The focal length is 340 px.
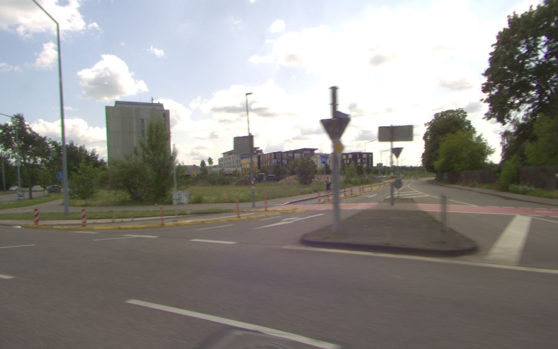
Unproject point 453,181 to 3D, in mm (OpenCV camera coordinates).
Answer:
(28890, 1179, 54726)

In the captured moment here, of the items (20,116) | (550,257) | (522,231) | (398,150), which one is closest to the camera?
(550,257)

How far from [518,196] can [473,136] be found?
3577 cm

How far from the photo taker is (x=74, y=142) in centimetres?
7264

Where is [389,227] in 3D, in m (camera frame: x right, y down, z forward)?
(3.18, 1.47, 9.47)

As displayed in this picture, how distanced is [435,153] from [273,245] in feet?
197

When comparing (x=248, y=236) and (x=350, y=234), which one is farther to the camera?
(x=248, y=236)

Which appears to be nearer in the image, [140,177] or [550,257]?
[550,257]

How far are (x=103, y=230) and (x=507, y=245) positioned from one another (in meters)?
12.2

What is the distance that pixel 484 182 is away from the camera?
3806 cm

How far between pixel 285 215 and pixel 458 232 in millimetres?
7415

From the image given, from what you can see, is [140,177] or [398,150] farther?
[140,177]

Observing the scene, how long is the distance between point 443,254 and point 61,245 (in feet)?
30.4

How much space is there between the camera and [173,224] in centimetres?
1290

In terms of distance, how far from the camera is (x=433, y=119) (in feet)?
246

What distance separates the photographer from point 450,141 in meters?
53.8

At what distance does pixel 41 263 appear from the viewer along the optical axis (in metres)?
6.69

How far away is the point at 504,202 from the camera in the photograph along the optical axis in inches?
810

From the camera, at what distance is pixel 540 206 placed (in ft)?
56.8

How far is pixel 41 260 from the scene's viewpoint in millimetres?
7129

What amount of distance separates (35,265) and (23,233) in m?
6.26

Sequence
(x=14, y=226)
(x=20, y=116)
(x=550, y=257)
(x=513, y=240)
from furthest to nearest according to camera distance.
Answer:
(x=20, y=116), (x=14, y=226), (x=513, y=240), (x=550, y=257)

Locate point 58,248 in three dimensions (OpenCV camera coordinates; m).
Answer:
(-5.45, 1.76, 8.47)
